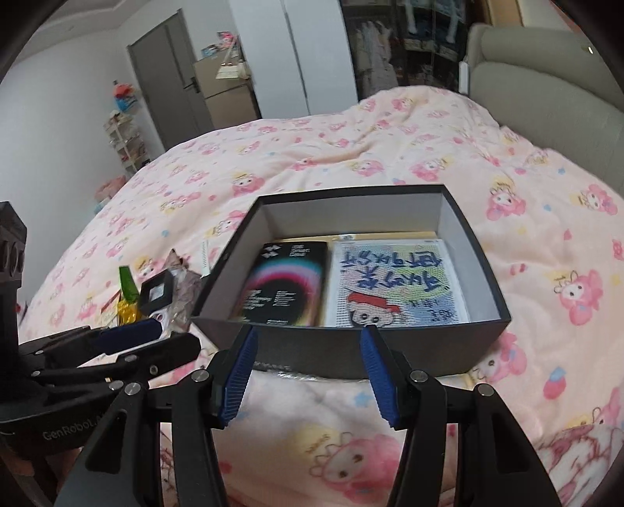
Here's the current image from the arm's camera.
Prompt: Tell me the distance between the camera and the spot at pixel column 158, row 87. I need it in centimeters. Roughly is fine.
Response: About 169 centimetres

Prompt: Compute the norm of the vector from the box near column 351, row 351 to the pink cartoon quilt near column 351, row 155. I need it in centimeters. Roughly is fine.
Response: About 56 centimetres

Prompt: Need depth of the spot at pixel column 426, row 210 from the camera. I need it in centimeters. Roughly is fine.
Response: About 33 centimetres

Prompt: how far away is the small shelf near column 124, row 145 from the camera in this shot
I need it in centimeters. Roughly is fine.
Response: About 165 centimetres

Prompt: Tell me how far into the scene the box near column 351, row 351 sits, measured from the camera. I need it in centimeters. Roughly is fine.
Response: About 19 centimetres

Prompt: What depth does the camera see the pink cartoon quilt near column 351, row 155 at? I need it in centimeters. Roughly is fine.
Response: About 60 centimetres

